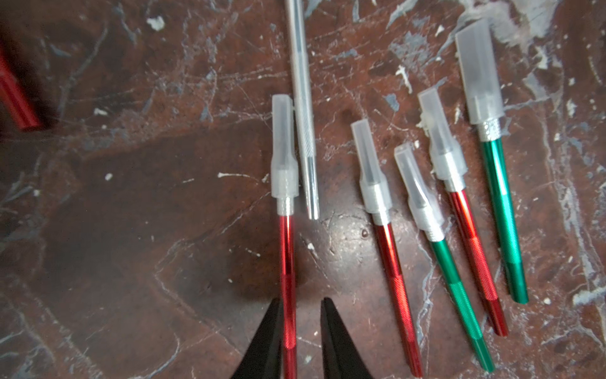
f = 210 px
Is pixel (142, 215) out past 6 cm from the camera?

Yes.

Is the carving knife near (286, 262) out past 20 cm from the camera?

No.

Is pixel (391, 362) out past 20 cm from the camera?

No.

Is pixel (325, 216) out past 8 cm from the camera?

Yes.

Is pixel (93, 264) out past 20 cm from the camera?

No.

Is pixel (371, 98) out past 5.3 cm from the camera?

Yes.

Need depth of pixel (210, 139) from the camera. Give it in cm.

About 10 cm.

